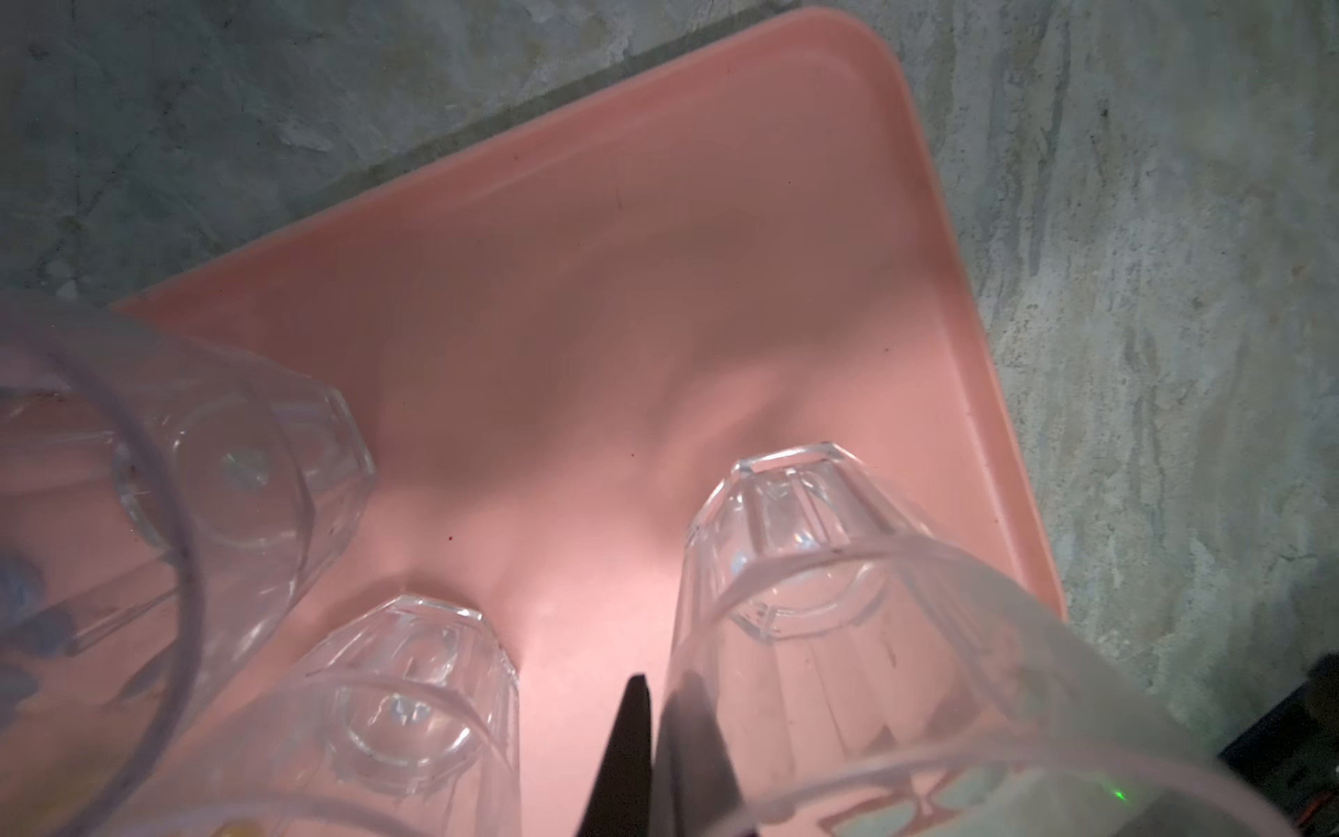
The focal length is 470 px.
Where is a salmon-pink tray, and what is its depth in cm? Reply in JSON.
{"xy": [657, 289], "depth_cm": 16.3}
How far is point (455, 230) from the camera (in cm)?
14.8
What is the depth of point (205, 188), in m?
0.137
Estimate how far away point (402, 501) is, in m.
0.153
